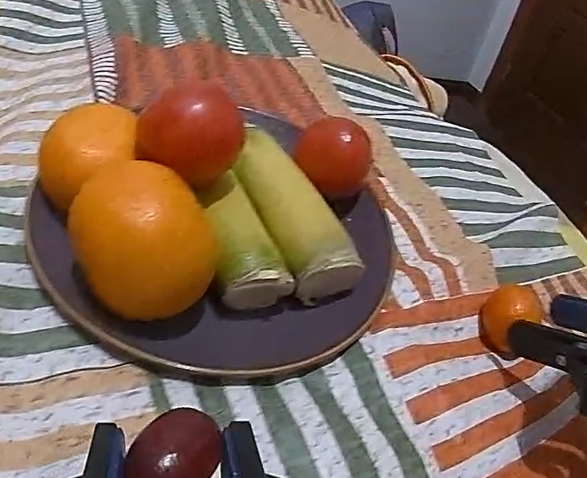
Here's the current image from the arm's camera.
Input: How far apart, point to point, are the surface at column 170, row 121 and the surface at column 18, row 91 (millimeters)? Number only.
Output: 190
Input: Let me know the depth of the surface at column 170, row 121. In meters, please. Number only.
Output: 0.214
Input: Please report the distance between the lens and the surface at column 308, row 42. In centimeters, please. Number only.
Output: 50.6
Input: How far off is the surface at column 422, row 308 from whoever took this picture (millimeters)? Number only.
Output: 269
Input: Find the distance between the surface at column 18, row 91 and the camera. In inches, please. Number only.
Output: 12.9
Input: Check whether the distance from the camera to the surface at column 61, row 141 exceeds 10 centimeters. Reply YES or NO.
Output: YES.
